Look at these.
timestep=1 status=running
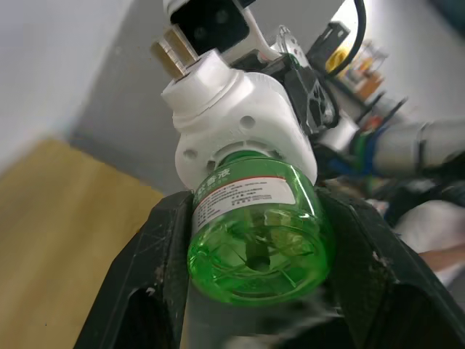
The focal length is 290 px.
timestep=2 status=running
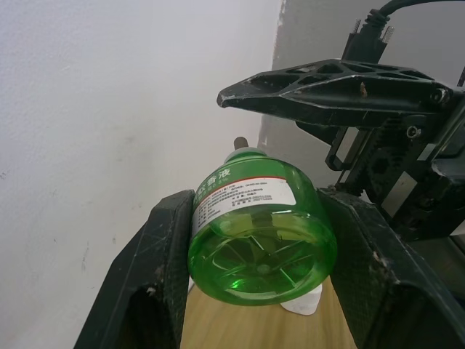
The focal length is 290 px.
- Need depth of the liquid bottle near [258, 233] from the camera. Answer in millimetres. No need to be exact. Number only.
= 70
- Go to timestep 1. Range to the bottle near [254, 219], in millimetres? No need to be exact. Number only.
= 71
